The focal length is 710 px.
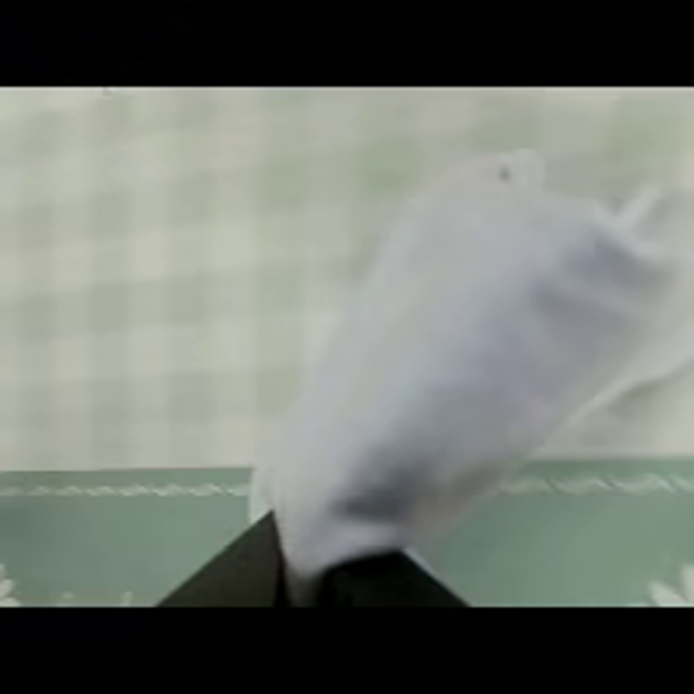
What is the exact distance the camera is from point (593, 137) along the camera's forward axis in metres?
0.442

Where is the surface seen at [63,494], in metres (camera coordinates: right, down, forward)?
(-0.208, 0.095, 0.621)

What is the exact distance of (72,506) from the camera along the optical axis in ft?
2.028

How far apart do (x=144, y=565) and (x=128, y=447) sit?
3.90 inches

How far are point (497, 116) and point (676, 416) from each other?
0.720ft

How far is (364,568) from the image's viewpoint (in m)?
0.151

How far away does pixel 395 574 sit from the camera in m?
0.145

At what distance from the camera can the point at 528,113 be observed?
45.6 cm

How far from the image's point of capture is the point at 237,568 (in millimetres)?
148

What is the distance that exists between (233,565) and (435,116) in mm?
409

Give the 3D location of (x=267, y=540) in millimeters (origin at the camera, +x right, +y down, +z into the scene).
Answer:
(-8, 36, 166)

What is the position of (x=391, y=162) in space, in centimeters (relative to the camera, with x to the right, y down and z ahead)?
(6.3, -15.5, 49.3)

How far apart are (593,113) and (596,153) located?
0.025m

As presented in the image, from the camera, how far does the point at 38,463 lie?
627mm

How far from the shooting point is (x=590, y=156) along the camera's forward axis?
1.455ft

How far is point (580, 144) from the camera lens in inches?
17.51
